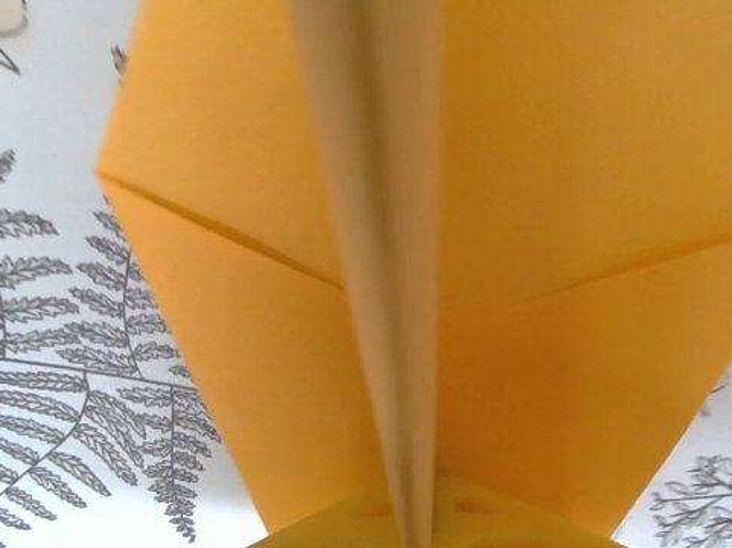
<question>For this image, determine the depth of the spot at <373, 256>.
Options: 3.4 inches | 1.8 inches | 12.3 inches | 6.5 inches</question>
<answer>3.4 inches</answer>
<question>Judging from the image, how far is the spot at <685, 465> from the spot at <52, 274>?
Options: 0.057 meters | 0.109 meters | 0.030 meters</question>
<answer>0.109 meters</answer>
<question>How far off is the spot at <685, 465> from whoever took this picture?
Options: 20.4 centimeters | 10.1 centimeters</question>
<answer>10.1 centimeters</answer>
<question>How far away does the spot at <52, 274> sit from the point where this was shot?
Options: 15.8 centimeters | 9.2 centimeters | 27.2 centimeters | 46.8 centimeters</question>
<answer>9.2 centimeters</answer>
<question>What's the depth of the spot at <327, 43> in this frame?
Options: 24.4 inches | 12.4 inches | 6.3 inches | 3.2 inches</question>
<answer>3.2 inches</answer>
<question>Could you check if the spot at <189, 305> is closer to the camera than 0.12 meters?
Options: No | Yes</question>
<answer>Yes</answer>
